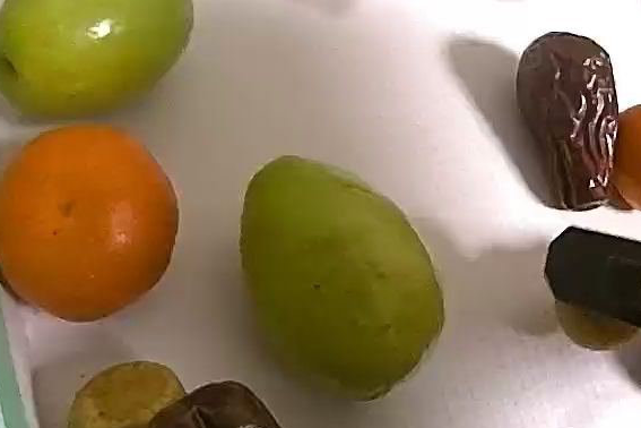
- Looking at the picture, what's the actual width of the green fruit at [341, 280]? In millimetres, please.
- About 45 millimeters.
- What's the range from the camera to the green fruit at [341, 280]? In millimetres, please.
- About 130 millimeters.
